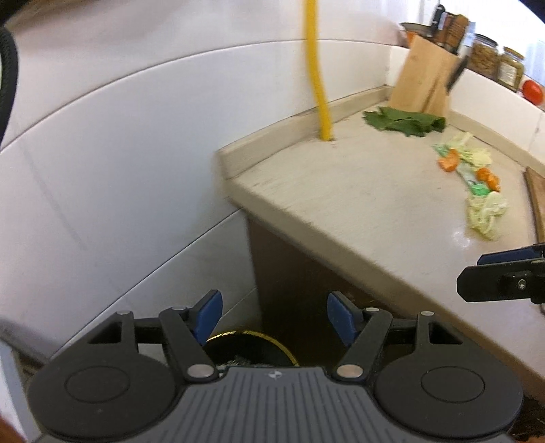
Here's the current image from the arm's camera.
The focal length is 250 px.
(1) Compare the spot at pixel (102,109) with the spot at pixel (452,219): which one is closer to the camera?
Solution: The spot at pixel (102,109).
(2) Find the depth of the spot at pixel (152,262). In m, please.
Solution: 0.314 metres.
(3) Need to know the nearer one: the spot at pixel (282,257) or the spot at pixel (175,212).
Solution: The spot at pixel (175,212).
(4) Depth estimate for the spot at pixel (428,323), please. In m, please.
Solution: 0.079 metres.
